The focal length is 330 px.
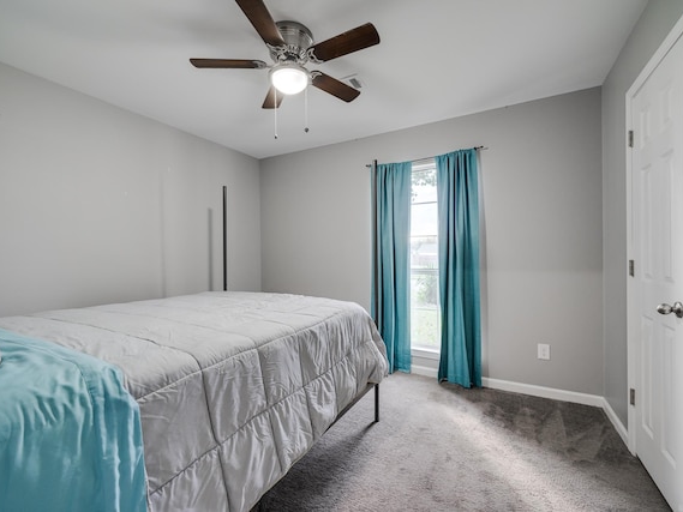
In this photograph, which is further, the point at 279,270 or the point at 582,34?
the point at 279,270

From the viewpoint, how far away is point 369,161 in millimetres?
3596

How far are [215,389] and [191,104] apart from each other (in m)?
2.52

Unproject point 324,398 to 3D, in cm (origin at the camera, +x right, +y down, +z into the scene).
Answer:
(-9, 72, 166)

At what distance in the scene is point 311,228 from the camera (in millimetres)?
3941

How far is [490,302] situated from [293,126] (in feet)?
8.29

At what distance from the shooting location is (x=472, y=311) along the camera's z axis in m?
3.01

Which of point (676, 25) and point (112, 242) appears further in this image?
point (112, 242)

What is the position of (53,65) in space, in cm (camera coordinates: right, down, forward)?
(-193, -128, 214)

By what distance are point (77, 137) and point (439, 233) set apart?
3110 mm

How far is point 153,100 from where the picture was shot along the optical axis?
2.64m

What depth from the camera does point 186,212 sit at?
3327mm

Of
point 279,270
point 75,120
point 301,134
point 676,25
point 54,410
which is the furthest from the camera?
point 279,270

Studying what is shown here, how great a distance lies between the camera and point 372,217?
3.50 m

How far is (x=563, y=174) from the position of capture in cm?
274

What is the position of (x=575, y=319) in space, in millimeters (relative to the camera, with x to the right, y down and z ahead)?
(1883, 514, 2717)

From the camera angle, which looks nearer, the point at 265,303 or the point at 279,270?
the point at 265,303

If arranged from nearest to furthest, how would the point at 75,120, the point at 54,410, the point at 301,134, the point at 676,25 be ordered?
the point at 54,410, the point at 676,25, the point at 75,120, the point at 301,134

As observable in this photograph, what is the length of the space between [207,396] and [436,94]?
8.83 ft

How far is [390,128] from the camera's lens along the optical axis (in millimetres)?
3413

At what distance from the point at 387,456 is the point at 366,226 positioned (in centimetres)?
222

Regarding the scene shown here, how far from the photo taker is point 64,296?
2376 mm

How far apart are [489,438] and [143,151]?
3.58 m
